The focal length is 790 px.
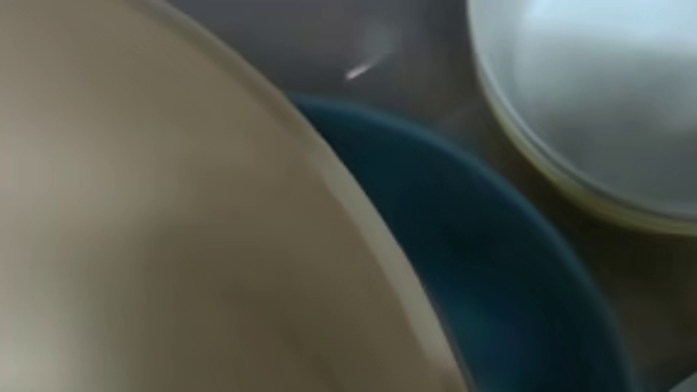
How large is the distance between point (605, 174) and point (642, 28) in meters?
0.052

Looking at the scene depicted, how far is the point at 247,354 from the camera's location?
145mm

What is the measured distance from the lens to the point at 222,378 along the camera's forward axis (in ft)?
0.482

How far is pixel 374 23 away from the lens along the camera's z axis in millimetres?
284

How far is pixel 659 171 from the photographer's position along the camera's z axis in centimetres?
23.2

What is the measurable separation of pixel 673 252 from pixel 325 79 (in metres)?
0.132

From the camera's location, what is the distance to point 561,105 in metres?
0.245

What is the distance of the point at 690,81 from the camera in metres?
0.241

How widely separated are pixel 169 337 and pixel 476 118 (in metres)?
0.148

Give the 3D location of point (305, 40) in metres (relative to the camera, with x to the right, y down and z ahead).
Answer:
(-0.014, -0.055, 0.287)

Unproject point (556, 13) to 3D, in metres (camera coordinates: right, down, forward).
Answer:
(0.067, -0.059, 0.250)

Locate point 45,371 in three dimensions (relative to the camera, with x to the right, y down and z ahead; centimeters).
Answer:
(-5.6, 3.3, 15.9)

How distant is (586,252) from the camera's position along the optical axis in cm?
24.7

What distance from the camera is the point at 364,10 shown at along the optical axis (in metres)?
0.286

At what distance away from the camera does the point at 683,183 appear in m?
0.228
